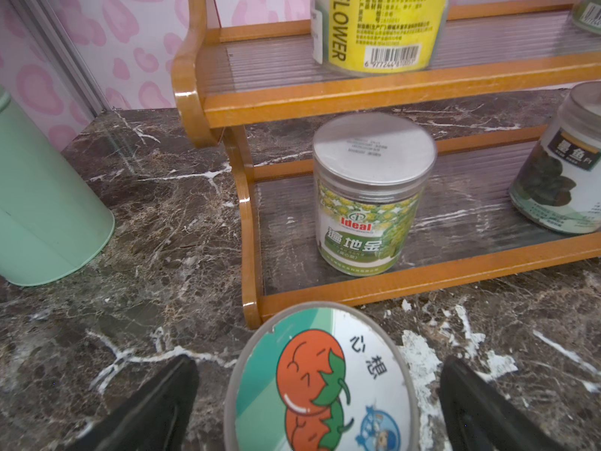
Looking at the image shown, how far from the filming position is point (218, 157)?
380 millimetres

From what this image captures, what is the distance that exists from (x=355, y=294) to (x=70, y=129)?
56.2cm

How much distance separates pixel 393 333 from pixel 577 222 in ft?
0.655

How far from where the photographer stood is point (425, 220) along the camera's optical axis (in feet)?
0.888

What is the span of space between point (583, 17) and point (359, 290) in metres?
0.260

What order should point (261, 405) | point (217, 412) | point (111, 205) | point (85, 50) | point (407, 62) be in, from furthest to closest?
point (85, 50) → point (111, 205) → point (217, 412) → point (407, 62) → point (261, 405)

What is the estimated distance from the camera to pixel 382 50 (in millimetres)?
132

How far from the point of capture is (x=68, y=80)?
0.462 meters

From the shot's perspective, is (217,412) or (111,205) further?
(111,205)

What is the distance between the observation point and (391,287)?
20.5 centimetres

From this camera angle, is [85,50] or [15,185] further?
[85,50]

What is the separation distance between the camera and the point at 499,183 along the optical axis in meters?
0.293

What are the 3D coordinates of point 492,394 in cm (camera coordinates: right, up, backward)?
(5.5, -4.5, -6.9)

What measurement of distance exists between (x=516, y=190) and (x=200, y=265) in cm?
33.6

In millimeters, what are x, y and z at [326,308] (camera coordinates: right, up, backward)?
(14, -41, -133)

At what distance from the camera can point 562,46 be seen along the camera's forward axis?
0.517 ft

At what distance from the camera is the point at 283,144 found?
15.37 inches

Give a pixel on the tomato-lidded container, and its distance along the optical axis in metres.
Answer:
(322, 391), 0.110 metres
